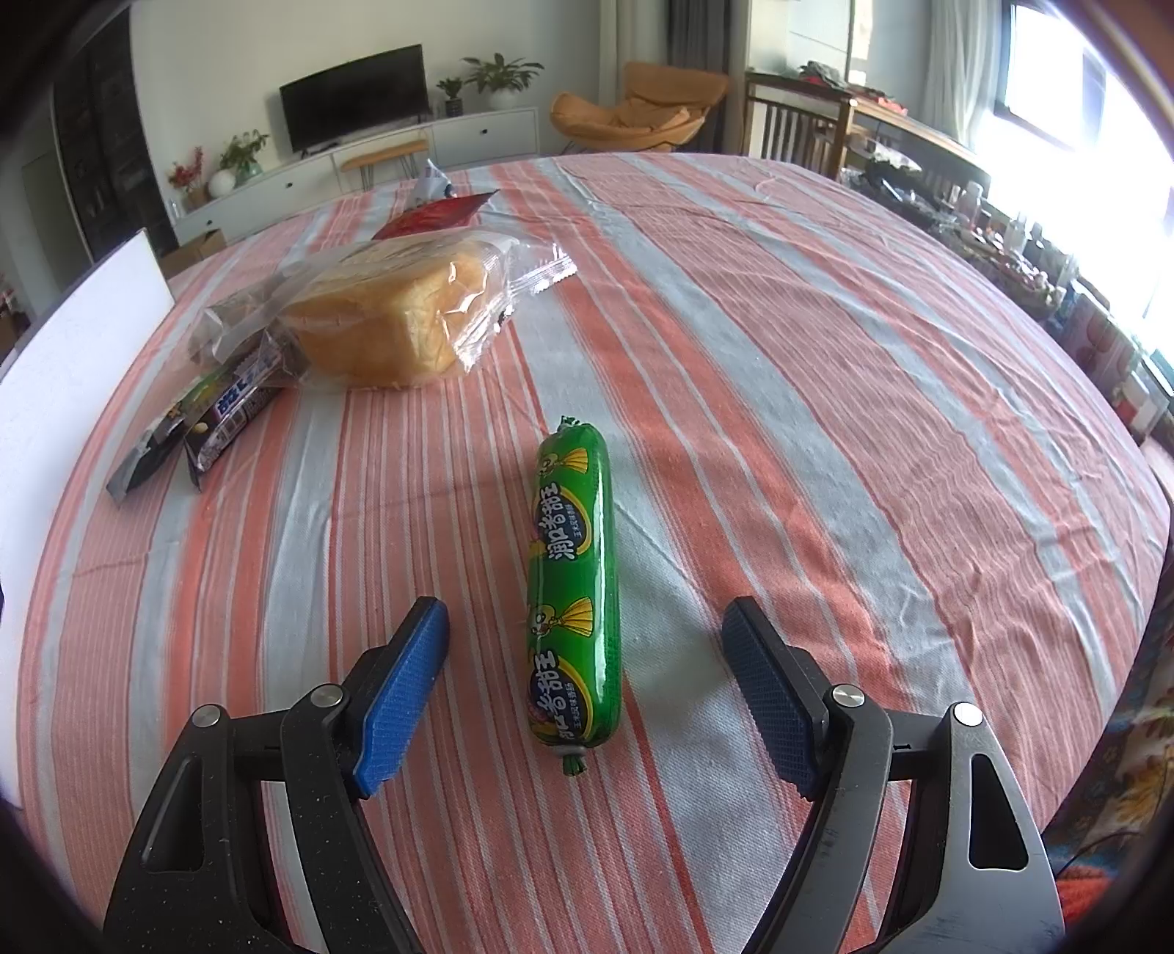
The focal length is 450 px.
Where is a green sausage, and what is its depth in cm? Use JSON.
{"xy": [572, 627], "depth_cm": 9.9}
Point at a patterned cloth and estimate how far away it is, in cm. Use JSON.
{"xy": [841, 432], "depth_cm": 16.5}
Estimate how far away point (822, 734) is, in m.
0.063
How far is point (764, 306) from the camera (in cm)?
22.4
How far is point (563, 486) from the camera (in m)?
0.122
